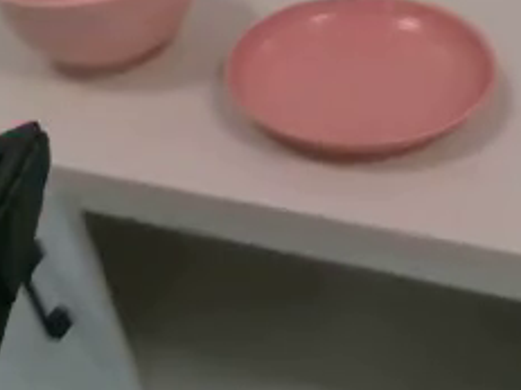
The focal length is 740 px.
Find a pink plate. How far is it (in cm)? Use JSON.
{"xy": [359, 71], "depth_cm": 49.9}
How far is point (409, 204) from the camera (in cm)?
40.4
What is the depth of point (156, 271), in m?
0.840
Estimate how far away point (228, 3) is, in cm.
57.8
